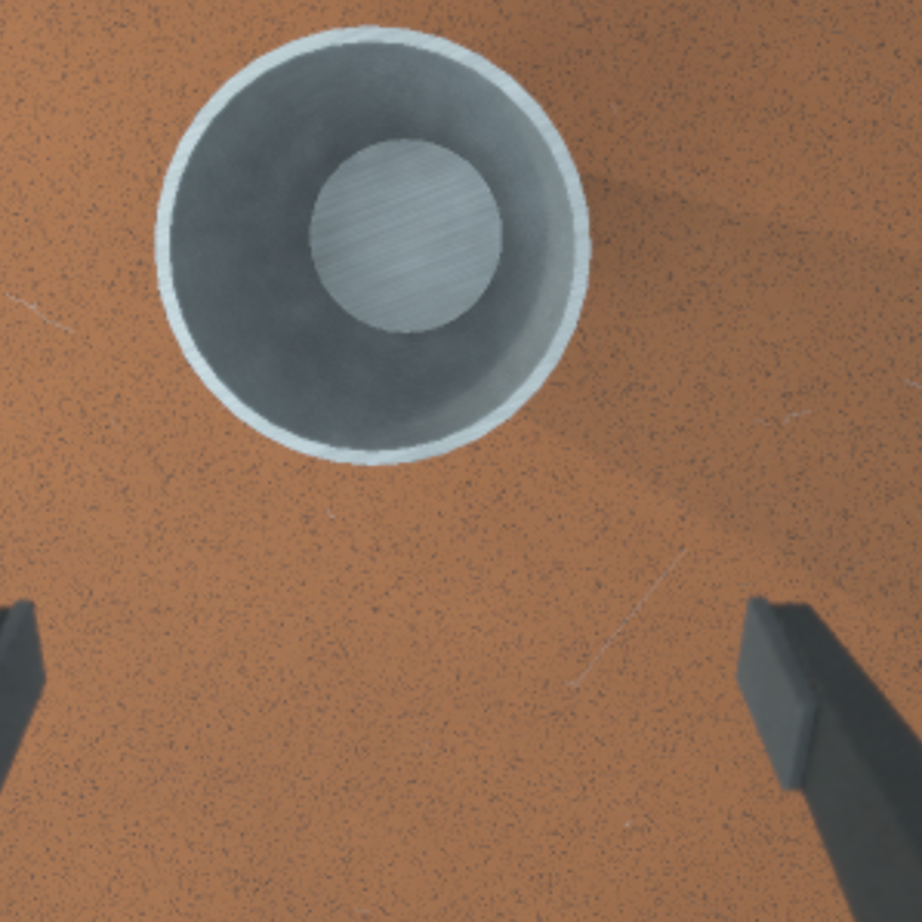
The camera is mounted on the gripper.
- Is the fingertip distance to the cup at (371,245) shorter than 0.1 metres?
- No.
- In the gripper frame, how far must I translate up or down so I'm aligned with the surface at (263,905) in meters? A rough figure will do.
- Down by 0.24 metres.
- Could you work out how far sideways the hand has to go to line up with the surface at (263,905) in meters? A rough figure will do.
- Left by 0.04 metres.
- distance from camera to the surface at (263,905) in meters? A rough figure will do.
- 0.37 metres.
